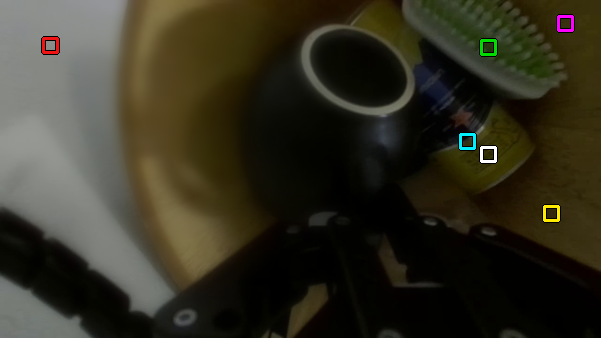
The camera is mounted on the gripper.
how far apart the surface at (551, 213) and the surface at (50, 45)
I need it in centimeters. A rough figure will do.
42 centimetres
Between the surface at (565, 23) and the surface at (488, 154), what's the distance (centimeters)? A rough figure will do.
8 centimetres
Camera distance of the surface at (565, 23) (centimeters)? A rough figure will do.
19 centimetres
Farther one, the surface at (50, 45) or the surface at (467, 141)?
the surface at (50, 45)
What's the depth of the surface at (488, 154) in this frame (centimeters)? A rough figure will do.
22 centimetres
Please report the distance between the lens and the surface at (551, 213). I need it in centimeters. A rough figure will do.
21 centimetres
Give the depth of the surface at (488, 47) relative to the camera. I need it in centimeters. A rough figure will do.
20 centimetres
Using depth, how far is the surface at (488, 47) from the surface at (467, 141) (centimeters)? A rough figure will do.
6 centimetres
